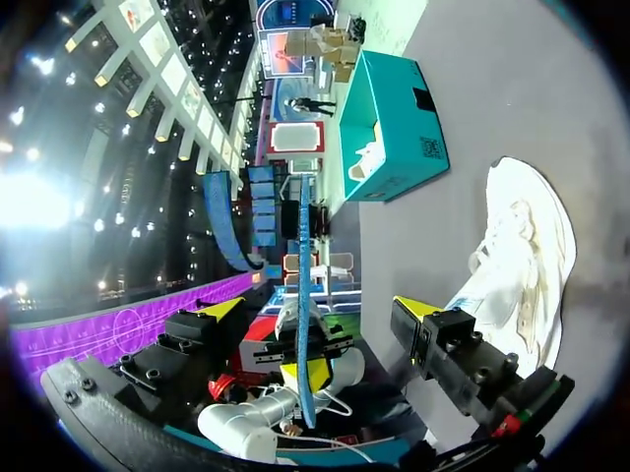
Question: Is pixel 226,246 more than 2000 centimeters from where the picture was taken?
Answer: nope

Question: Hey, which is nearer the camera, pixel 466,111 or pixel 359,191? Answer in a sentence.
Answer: The nearer one is pixel 466,111.

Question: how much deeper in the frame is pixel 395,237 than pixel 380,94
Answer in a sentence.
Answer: I'd say 28.1 centimeters.

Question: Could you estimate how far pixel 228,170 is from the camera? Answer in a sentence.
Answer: It's about 766.8 centimeters away.

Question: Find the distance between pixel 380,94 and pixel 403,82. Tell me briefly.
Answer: Straight line: 8.2 centimeters.

